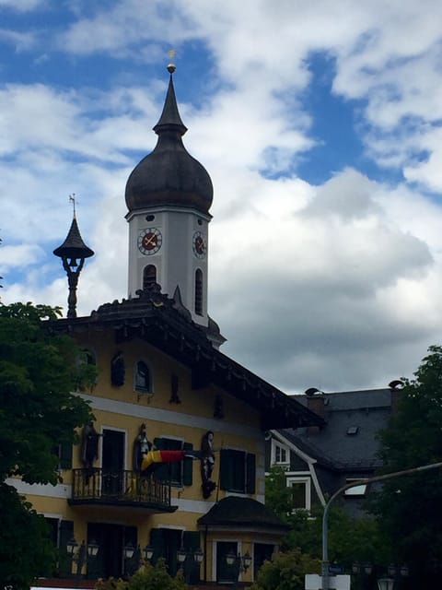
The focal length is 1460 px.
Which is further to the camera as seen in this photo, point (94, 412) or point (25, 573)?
point (94, 412)

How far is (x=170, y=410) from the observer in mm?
44969

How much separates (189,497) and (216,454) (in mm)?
2151

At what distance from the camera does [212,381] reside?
46188 mm

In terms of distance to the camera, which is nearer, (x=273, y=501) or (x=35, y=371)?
(x=35, y=371)

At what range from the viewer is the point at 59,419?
3192 cm

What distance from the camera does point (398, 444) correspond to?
4984 cm

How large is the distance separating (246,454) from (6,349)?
17932mm

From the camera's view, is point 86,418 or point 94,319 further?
point 94,319

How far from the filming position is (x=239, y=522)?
147 ft

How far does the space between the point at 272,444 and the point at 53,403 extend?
42.9 metres

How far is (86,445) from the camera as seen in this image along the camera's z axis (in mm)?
41156

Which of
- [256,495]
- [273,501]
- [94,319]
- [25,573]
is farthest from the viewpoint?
[273,501]

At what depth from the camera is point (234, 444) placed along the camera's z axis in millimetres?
47438

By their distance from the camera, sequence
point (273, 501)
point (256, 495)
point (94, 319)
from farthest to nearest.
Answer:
point (273, 501), point (256, 495), point (94, 319)

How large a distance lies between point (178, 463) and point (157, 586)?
1163 centimetres

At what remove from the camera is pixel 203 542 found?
45156 mm

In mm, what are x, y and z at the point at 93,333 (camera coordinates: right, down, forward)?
(-3667, 1099, 41875)

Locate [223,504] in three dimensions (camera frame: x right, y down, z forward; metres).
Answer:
(0.07, 6.62, 46.00)

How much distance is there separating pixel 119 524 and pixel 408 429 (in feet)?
40.1

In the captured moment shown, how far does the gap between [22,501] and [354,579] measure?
79.6 feet

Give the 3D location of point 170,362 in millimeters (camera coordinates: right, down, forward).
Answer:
(-1556, 2099, 45156)

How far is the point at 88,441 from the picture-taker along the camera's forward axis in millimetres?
41250
